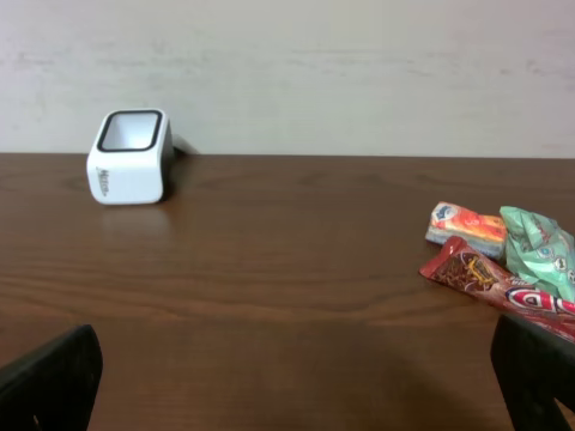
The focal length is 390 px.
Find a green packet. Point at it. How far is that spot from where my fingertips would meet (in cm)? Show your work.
Where the fingertips would meet: at (287, 356), depth ≈ 9.5 cm
Green packet: at (540, 255), depth ≈ 33.7 cm
Ahead = object depth - fingertip depth = 33.7 - 9.5 = 24.2 cm
Right of the fingertips ≈ 22.0 cm
Down from the fingertips ≈ 0.2 cm
Distance = sqrt(ahead^2 + right^2 + down^2) = sqrt(24.2^2 + 22.0^2 + 0.2^2) = 32.7 cm
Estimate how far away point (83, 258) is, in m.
0.40
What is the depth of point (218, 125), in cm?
60.1
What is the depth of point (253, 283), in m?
0.36
